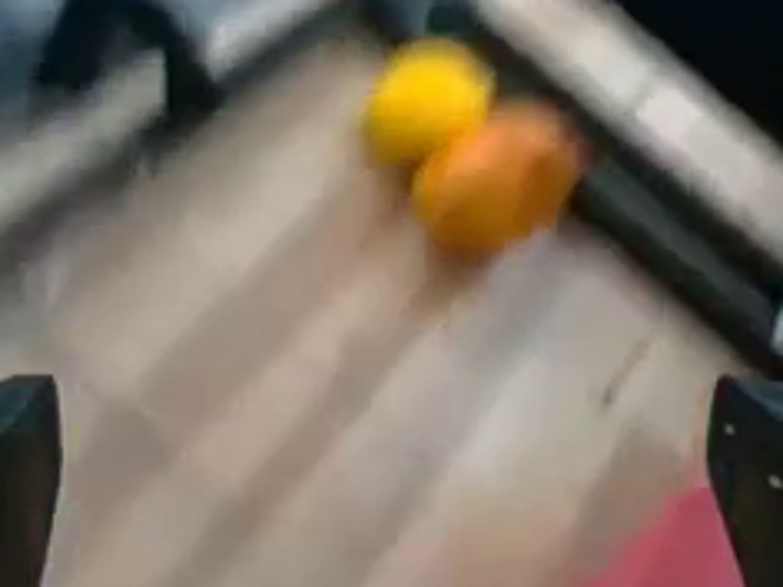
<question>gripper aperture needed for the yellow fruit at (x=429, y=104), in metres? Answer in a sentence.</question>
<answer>It measures about 0.066 m.</answer>
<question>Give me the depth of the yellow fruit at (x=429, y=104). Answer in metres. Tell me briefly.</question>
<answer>0.532 m or so.</answer>
